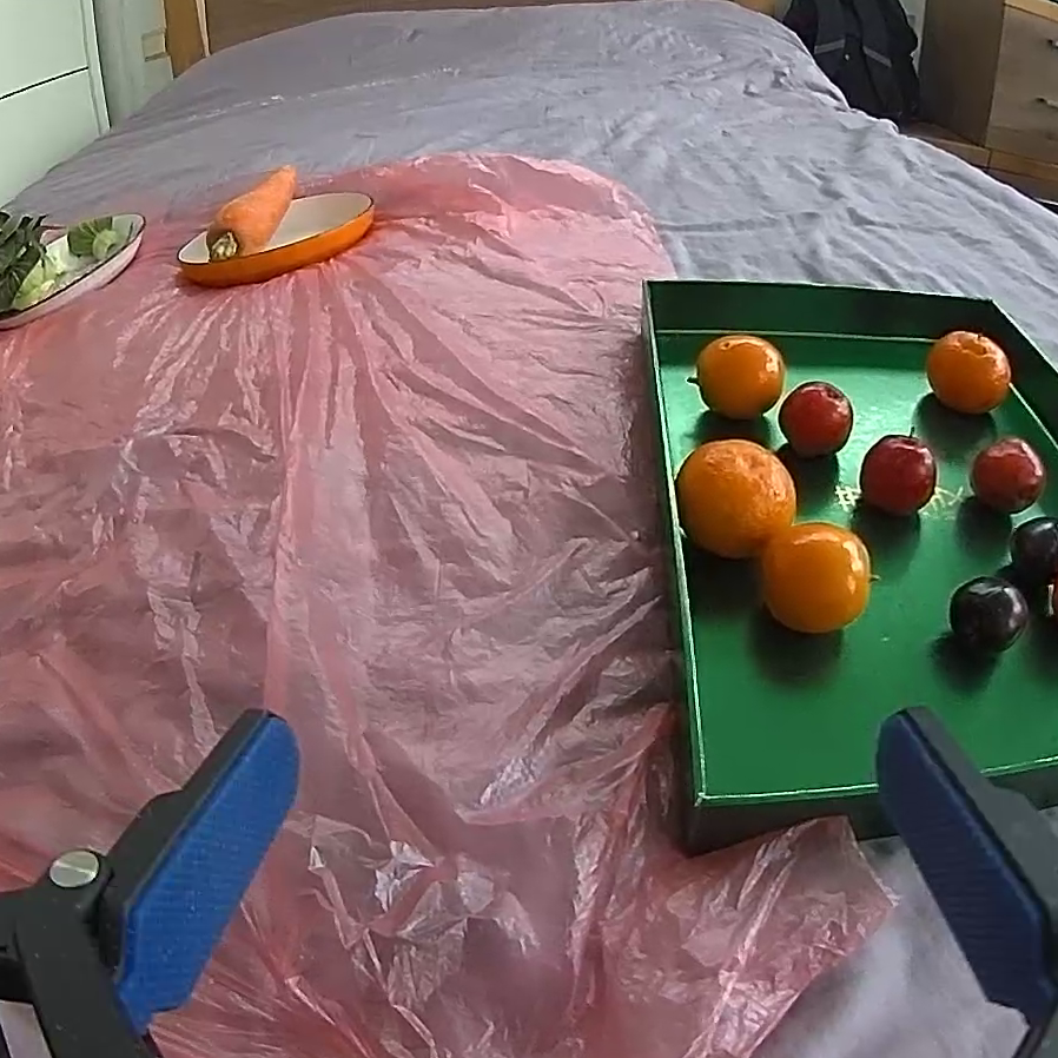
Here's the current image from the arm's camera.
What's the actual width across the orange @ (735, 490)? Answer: 1.7 in
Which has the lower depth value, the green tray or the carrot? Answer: the green tray
